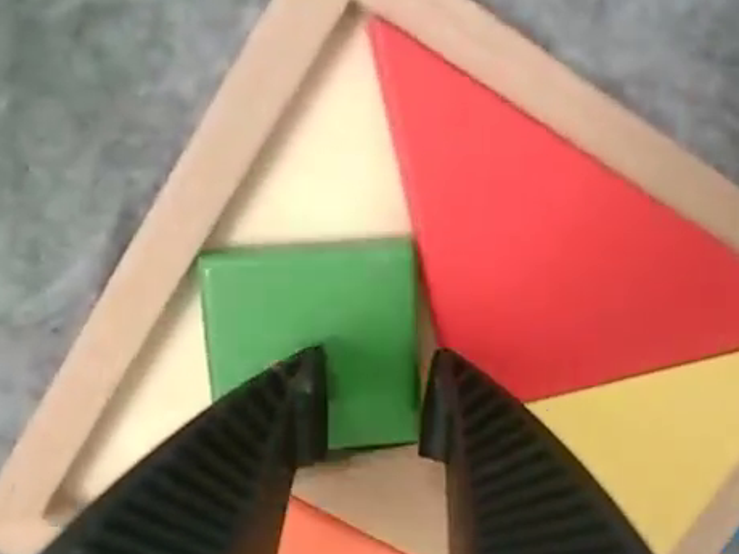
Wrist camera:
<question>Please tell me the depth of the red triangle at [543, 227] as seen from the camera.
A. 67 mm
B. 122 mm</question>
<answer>B</answer>
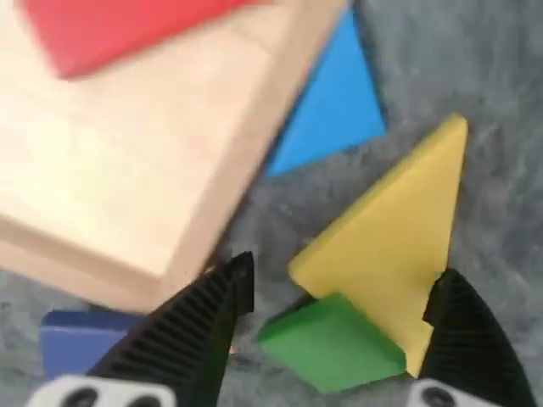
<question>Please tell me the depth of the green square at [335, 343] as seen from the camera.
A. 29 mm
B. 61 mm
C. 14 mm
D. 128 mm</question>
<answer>D</answer>
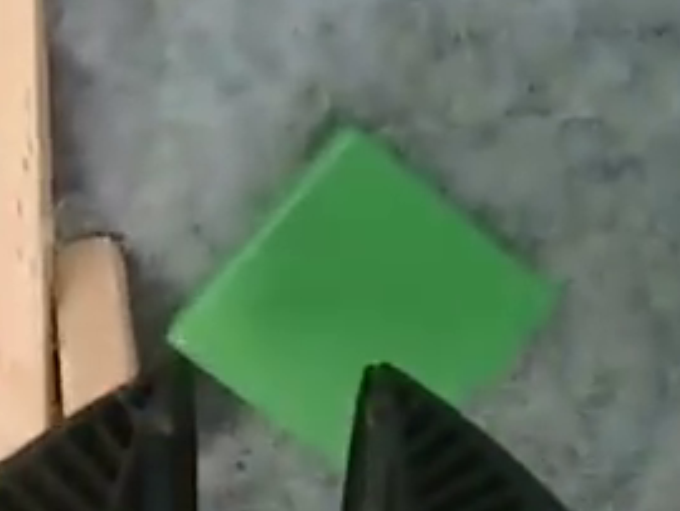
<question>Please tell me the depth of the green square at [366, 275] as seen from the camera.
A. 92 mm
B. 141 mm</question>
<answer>B</answer>
